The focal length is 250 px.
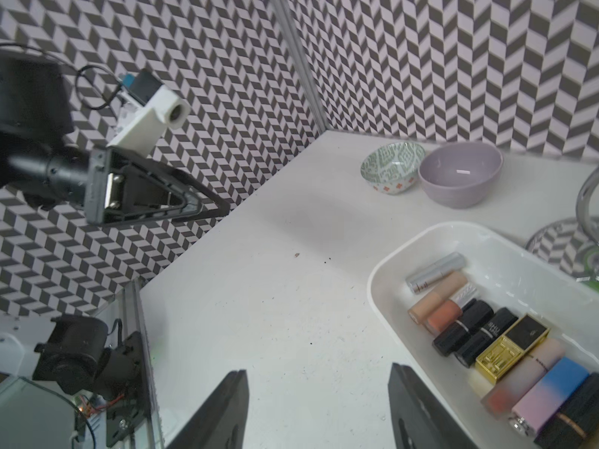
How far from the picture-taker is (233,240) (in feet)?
1.986

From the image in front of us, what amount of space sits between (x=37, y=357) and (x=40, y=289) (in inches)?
12.52

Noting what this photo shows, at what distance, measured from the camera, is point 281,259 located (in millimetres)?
492

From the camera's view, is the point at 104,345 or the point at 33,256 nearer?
the point at 104,345

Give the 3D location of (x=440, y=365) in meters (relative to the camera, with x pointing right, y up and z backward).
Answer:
(0.157, -0.147, -0.272)

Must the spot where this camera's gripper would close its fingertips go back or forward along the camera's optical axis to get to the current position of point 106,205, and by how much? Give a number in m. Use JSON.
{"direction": "forward", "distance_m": 0.128}

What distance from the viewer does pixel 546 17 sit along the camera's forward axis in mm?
339

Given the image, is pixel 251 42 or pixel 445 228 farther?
pixel 251 42

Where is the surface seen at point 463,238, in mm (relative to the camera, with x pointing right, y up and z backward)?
(211, -17, -320)

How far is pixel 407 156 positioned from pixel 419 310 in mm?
305

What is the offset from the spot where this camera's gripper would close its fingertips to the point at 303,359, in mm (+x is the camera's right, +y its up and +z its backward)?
(0, -119, -247)

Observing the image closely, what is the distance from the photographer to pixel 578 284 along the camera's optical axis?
22.1 cm

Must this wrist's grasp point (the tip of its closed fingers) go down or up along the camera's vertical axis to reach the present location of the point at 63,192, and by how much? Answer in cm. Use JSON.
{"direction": "up", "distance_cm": 8.3}

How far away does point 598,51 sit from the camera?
321 mm

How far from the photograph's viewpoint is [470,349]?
257 mm

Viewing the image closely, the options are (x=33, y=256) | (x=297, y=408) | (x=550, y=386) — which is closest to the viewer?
(x=550, y=386)

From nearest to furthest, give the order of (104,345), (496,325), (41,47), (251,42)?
1. (496,325)
2. (104,345)
3. (41,47)
4. (251,42)

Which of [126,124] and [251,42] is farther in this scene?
[251,42]

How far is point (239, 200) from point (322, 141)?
0.998 feet

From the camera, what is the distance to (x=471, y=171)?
0.427 meters

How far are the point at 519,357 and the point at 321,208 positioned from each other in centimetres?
38.3

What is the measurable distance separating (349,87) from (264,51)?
0.244 meters

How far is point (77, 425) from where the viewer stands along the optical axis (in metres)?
0.417

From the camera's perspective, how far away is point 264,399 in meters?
0.324

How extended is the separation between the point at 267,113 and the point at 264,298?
0.523 m

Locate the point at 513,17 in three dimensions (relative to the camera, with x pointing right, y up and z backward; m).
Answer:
(0.303, 0.275, -0.363)

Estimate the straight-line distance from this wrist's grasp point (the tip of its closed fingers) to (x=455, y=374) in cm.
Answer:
25.3
